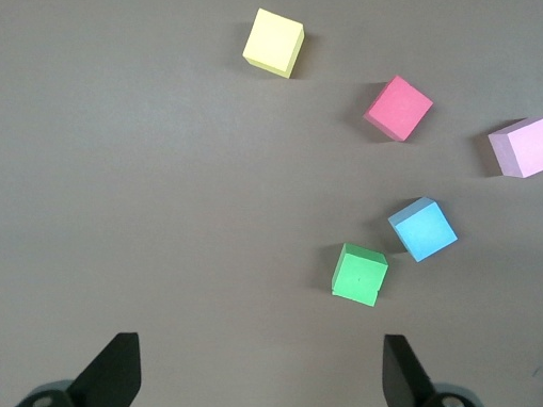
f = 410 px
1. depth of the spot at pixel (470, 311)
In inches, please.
About 23.9 in
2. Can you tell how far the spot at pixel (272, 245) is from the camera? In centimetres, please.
About 62.7 cm
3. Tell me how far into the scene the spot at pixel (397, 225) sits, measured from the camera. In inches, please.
About 21.4 in
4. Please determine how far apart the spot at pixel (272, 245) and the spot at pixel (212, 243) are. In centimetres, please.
About 9.2 cm
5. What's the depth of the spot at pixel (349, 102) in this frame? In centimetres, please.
About 58.5 cm
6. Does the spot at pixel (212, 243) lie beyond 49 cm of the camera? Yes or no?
Yes
